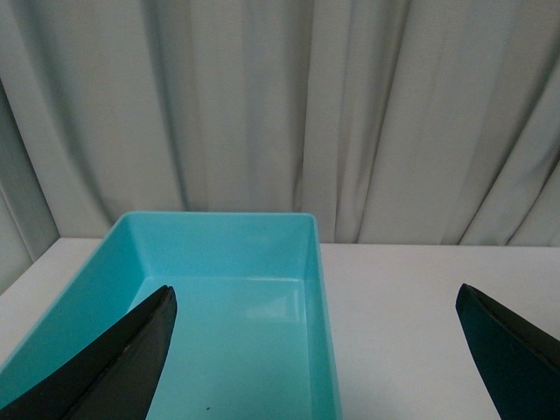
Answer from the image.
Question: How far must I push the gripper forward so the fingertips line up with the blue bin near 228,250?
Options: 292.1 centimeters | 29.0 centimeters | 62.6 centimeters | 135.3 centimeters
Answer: 29.0 centimeters

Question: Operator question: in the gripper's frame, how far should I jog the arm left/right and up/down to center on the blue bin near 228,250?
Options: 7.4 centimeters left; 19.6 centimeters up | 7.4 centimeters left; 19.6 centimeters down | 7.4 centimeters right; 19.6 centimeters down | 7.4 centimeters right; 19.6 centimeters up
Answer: 7.4 centimeters left; 19.6 centimeters down

